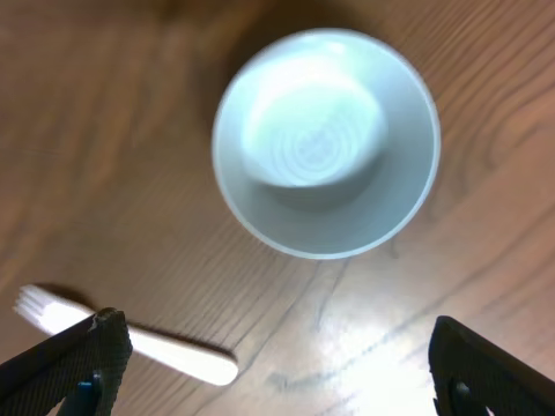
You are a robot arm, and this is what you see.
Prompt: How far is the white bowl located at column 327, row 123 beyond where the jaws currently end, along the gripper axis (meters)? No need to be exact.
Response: Looks like 0.17 meters.

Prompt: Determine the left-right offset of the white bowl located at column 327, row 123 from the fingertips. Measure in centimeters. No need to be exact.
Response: 3 centimeters to the right, roughly.

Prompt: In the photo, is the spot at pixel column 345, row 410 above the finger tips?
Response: No.

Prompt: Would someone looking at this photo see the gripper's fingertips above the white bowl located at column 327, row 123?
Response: No.

